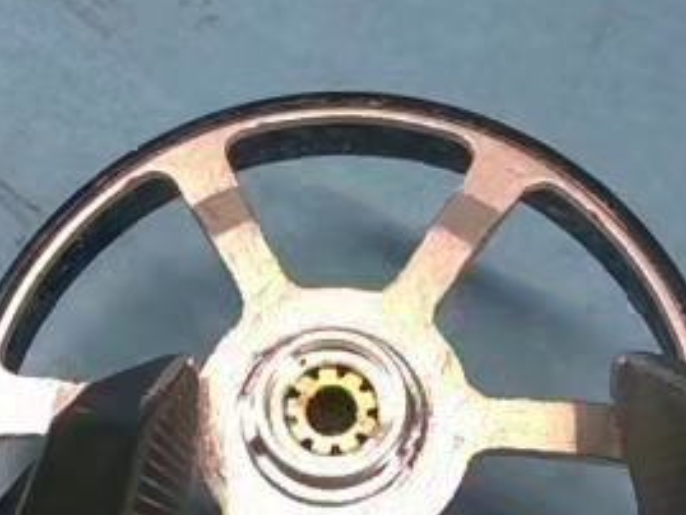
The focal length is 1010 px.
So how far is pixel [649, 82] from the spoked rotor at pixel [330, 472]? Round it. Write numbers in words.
four inches
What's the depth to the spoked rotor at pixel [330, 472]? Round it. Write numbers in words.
four inches
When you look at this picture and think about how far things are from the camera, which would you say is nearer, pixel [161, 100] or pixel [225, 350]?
pixel [225, 350]
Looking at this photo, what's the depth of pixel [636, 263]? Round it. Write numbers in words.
five inches
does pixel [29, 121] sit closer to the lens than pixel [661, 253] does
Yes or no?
no
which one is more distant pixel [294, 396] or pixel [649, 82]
pixel [649, 82]
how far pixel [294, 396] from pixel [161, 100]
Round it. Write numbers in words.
three inches
